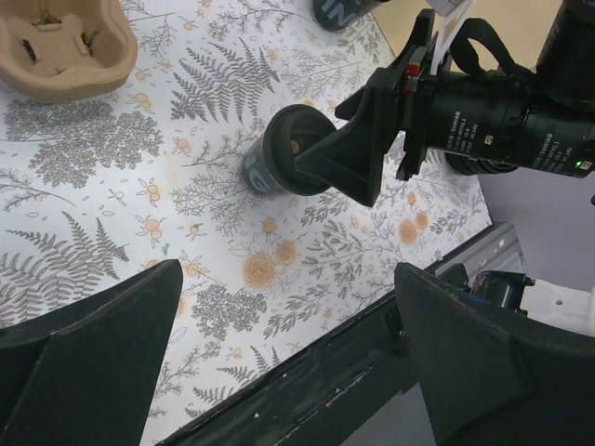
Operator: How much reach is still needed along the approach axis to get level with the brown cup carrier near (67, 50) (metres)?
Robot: 0.244 metres more.
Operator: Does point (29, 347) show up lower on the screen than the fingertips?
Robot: Yes.
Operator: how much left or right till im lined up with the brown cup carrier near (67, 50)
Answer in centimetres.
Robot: 19.9 centimetres to the left, approximately.
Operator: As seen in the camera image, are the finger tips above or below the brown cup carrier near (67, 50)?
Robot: In the camera image, the finger tips are below the brown cup carrier near (67, 50).
